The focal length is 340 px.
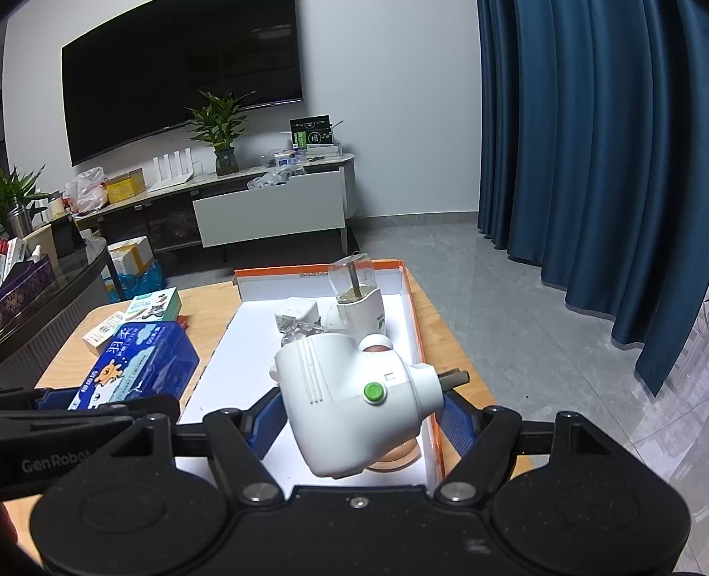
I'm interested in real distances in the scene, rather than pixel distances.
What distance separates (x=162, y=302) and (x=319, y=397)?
1.224ft

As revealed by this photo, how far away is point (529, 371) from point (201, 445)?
36.61 inches

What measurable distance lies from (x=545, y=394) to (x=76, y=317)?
3.753 feet

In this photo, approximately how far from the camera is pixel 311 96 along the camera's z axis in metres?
1.504

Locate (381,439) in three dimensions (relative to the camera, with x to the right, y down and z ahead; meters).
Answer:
(0.009, 0.050, 0.104)

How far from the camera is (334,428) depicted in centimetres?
10.2

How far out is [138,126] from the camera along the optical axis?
1.384 metres

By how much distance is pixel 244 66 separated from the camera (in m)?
1.331

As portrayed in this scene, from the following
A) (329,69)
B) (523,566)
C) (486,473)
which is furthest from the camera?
(329,69)

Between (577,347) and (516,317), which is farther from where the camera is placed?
(516,317)

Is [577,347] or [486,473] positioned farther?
[577,347]

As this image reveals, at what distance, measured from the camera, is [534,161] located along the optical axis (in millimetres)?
1198

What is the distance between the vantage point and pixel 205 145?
5.030ft

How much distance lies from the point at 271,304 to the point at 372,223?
148.9 cm

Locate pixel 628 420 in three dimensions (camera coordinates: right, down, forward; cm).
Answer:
(70.5, 32.5, 60.4)

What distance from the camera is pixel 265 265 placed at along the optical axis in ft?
5.094

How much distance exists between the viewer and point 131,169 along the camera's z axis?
1.528m

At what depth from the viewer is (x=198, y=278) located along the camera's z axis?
1515 mm

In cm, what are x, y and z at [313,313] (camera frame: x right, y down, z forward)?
(-4.7, 3.0, 38.8)

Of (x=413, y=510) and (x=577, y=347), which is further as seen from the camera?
(x=577, y=347)

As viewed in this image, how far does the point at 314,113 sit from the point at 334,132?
0.485ft

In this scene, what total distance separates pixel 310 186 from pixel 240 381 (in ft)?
3.503

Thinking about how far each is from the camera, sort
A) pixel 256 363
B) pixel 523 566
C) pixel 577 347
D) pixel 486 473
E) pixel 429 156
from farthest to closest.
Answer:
pixel 429 156 > pixel 577 347 > pixel 256 363 > pixel 486 473 > pixel 523 566
